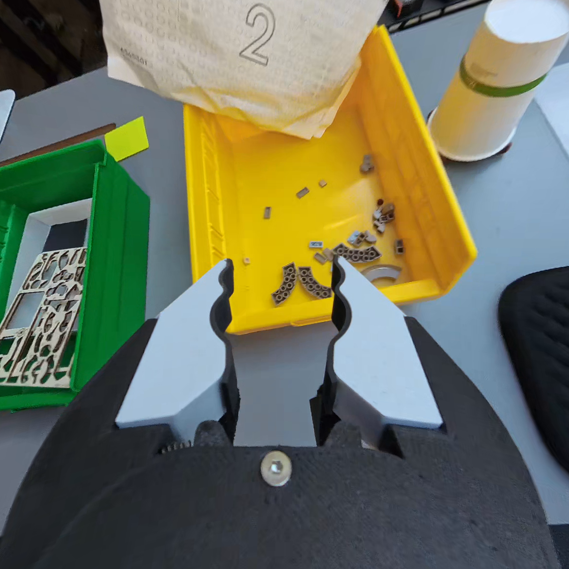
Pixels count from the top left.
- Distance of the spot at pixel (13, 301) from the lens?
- About 352mm
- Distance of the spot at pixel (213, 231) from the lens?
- About 267mm
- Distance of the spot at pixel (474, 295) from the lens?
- About 271mm
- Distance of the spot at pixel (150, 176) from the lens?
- About 418mm
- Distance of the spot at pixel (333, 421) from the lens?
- About 260mm
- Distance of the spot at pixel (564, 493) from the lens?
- About 219mm
